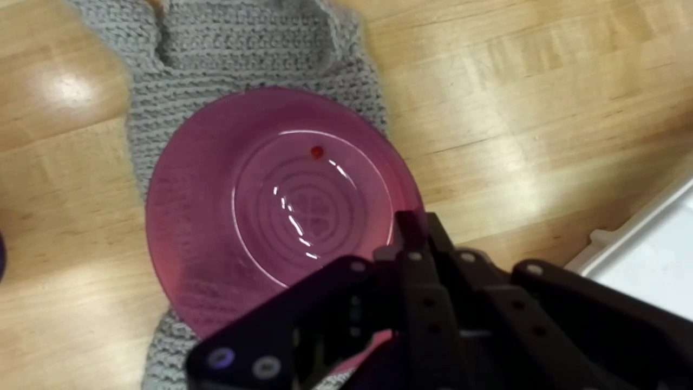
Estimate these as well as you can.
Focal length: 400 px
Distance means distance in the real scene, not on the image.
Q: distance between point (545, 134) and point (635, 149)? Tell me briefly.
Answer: Around 0.049 m.
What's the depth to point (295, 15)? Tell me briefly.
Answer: Approximately 0.210 m.
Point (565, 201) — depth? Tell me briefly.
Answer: Roughly 0.222 m.
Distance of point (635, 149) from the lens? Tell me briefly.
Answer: Somewhere near 0.217 m.
